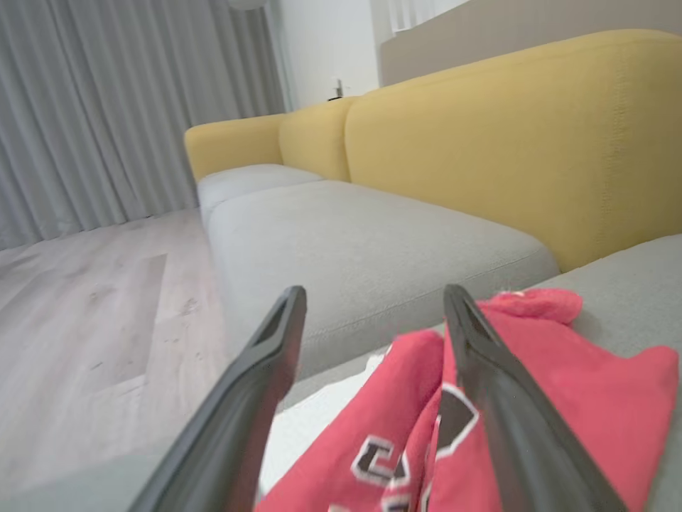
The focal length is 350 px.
**Determine the distance from the surface at column 384, row 266 to the surface at column 196, row 129. Measure in meters.**
Somewhere around 2.3 metres.

**Determine the additional camera distance of the surface at column 196, row 129 over the surface at column 55, row 328. Measure in meters.**
Roughly 1.1 metres.

**Tell me how far into the scene the surface at column 262, row 339 sits, measured from the camera. Measure in meters.**
I'd estimate 0.1 metres.

**At what distance from the camera does the surface at column 292, row 126 appear (meters)?**
2.1 metres, roughly.

**Judging by depth only, is the surface at column 384, row 266 nearer to the viewer than the surface at column 379, row 460?**
no

**The surface at column 262, row 339 to the surface at column 292, row 126, how far (meters)?**
Looks like 2.2 metres.

**What distance is the surface at column 72, row 249 from the camera at (meters)?**
Looks like 2.5 metres.

